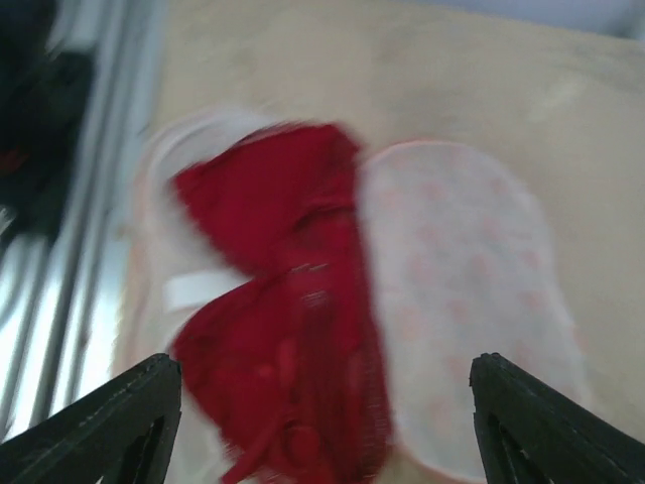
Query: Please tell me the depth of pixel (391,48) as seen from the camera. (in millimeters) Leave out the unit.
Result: 475
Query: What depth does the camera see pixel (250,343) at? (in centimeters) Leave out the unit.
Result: 25.3
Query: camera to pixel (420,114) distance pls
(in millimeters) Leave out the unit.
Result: 436
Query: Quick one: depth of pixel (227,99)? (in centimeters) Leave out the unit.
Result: 38.8
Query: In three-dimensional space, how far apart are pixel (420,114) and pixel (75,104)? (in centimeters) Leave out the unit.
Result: 34.0
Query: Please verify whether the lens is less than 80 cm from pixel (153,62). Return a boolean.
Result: true
